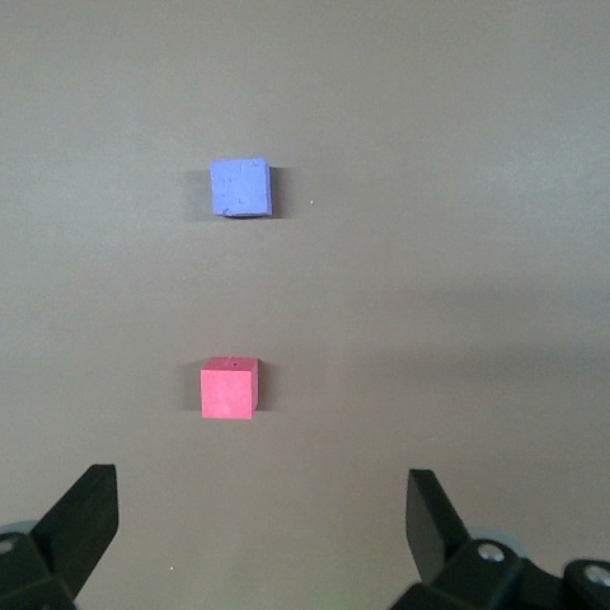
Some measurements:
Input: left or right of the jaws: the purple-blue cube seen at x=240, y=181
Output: left
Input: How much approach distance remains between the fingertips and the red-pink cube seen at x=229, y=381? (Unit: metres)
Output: around 0.409 metres
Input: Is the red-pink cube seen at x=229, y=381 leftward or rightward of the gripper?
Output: left
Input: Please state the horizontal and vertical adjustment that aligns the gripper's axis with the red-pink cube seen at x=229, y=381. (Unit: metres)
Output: left: 0.066 metres, down: 0.057 metres
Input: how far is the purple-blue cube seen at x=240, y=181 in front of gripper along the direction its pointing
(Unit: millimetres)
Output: around 395 millimetres
